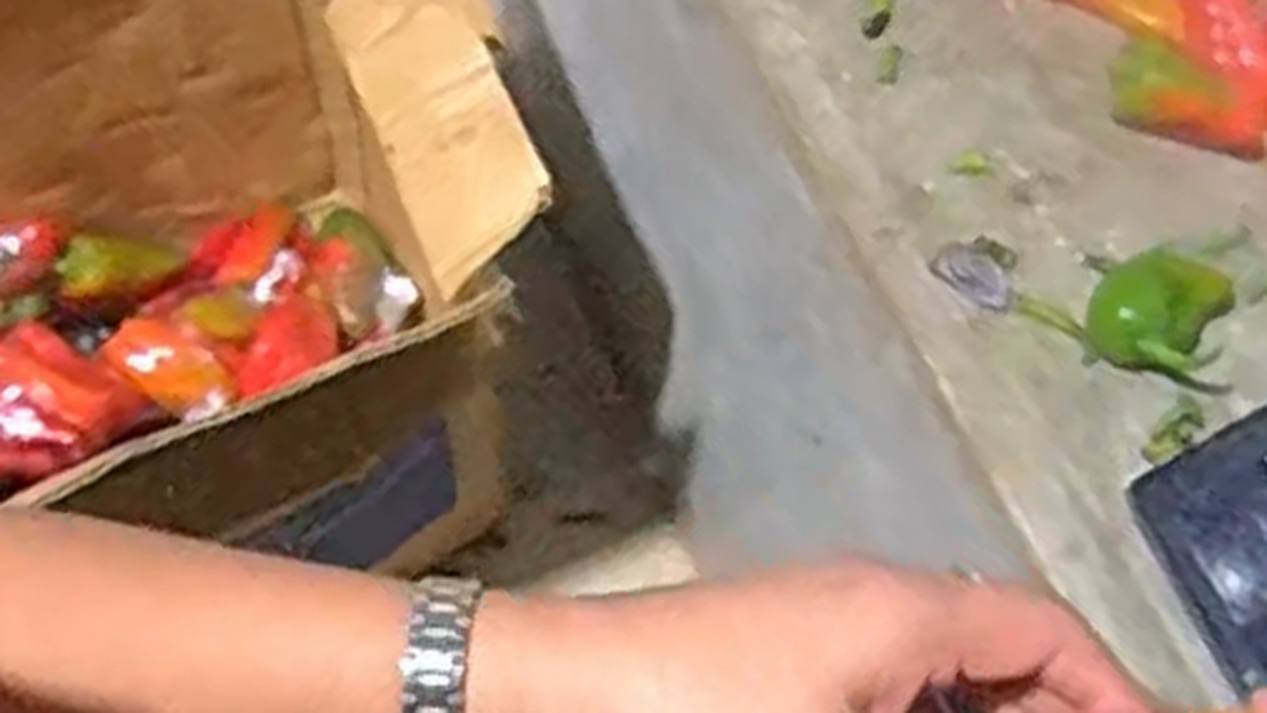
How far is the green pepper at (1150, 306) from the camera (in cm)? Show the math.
Opposite edges: (1093, 286), (1206, 334)
Actual span: about 4.5 cm
Span in the image = sqrt((1206 - 1093)^2 + (334 - 286)^2) = 123 px
Focal length: about 1580 px
Distance from the camera = focal length * actual span / span in the image = 1580 * 4.5 / 123 = 57.8 cm
